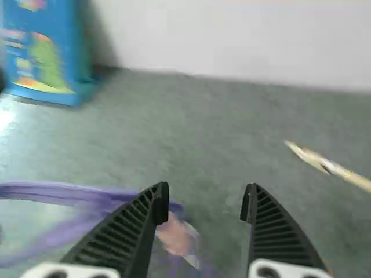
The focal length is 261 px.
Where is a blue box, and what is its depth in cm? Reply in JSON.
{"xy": [43, 52], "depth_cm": 47.3}
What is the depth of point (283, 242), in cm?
8.5
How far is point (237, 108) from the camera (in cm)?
39.9
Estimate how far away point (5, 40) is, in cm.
49.8
